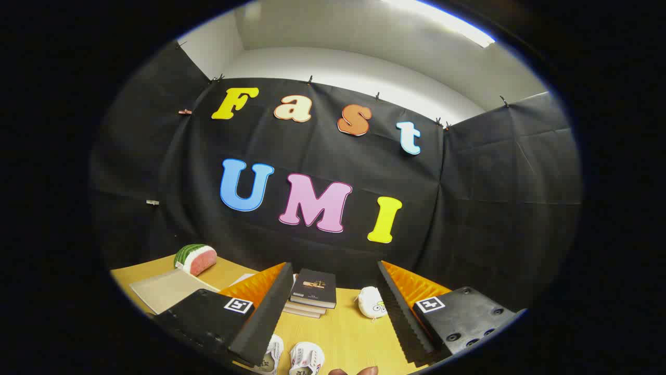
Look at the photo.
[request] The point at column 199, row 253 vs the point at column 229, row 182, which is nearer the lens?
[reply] The point at column 199, row 253
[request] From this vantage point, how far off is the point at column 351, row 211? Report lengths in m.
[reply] 0.972 metres
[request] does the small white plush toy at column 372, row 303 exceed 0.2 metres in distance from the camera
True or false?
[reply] True
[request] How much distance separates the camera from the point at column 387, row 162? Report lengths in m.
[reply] 1.036 metres
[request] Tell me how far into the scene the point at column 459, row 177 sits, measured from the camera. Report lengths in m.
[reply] 0.999 metres
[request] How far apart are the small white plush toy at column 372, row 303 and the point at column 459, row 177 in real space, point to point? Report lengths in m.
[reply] 1.079 metres
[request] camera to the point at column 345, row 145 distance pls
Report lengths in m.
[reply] 0.992 metres
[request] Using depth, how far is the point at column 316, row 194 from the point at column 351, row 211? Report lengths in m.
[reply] 0.232 metres
